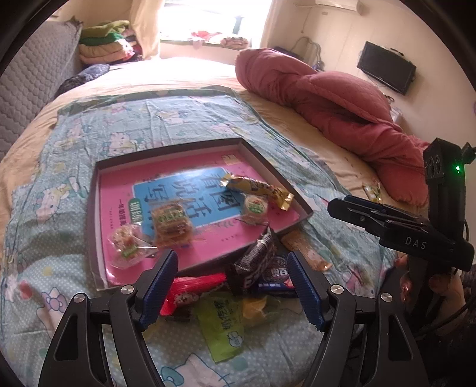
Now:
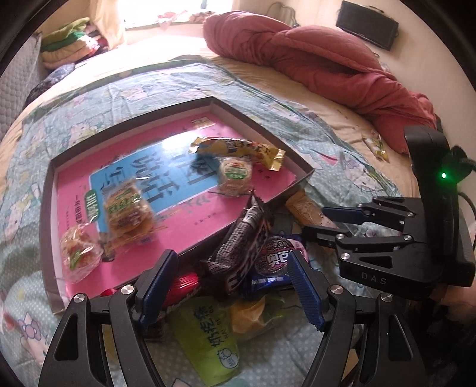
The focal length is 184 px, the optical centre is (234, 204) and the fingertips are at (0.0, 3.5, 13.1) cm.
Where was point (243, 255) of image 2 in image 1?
[257, 264]
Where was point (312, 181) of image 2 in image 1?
[311, 220]
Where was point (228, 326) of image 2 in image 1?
[238, 314]
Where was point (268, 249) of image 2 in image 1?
[273, 264]
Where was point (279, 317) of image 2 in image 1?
[275, 312]
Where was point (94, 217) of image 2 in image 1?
[139, 221]
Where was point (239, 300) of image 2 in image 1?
[248, 297]
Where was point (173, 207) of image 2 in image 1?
[206, 226]
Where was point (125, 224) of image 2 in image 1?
[172, 232]
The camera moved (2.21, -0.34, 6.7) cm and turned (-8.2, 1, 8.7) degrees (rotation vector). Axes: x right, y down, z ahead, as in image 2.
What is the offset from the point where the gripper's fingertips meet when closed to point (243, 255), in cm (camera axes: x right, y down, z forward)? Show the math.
In image 1: (257, 264)
Lens distortion: too large to triangulate
Estimated depth ~ 12.0 cm
Right of the camera = (x - centre x) * depth / focal length = (243 - 234) * 12.0 / 184 = 0.6 cm
Down from the camera = (y - centre y) * depth / focal length = (255 - 204) * 12.0 / 184 = 3.3 cm
Offset = (right, down, depth) - fingertips = (0.6, 3.3, 12.0) - (0.0, 3.5, 13.1) = (0.6, -0.2, -1.1) cm
Between the fingers? yes
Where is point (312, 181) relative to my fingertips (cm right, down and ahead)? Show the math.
In image 1: (311, 220)
Lens distortion: small
Without the rotation = (311, 220) rotated by (8.2, -1, -8.7) degrees = (307, 182)
Parallax in x = 307 - 312 = -5 px, too small to triangulate
Estimated depth ~ 22.6 cm
Right of the camera ~ 10.3 cm
Down from the camera ~ -3.0 cm
Offset = (right, down, depth) - fingertips = (10.3, -3.0, 22.6) - (0.0, 3.5, 13.1) = (10.3, -6.5, 9.5) cm
Between the fingers? no
